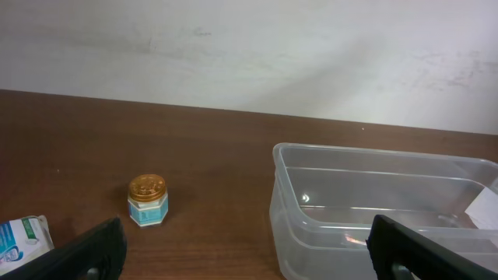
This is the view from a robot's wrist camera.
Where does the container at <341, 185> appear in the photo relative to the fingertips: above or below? The container at <341, 185> appears above the fingertips in the photo.
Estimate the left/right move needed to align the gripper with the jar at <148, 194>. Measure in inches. About 4.4 inches left.
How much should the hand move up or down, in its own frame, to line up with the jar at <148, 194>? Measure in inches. The gripper should go 4.0 inches down.
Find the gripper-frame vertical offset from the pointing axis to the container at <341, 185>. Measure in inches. You'd move 5.4 inches down.
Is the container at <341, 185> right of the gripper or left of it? Right, that's it.
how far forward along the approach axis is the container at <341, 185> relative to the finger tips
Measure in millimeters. Estimated 217 millimeters.
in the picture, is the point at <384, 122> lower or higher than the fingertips The point at <384, 122> is higher in the picture.
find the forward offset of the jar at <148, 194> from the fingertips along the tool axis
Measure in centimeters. The jar at <148, 194>: 15.1 centimeters.
